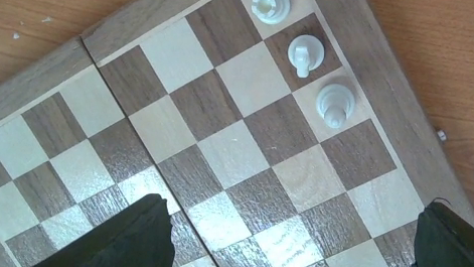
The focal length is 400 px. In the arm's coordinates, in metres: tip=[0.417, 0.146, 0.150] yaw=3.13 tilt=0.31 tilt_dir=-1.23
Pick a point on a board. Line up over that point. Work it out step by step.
Board: at (178, 101)
Spot straight below the gripper: (321, 111)
Error right in the image ≈ -0.077 m
Error up in the image ≈ 0.003 m
Image right, in the arm's axes = (cos(yaw), sin(yaw)) = (cos(3.13), sin(3.13)) = (-1.000, 0.012)
Image up, in the arm's axes = (-sin(yaw), cos(yaw)) = (-0.012, -1.000)
Move = error right · image right + error up · image up = -0.077 · (-1.000, 0.012) + 0.003 · (-0.012, -1.000) = (0.077, -0.004) m
Target = tip + move = (0.417, 0.146) + (0.077, -0.004) = (0.494, 0.142) m
Distance to move = √(0.077² + (-0.004)²) = 0.077 m
Lined up before the move (within 0.02 m)? 0.077 ≥ 0.02, so no
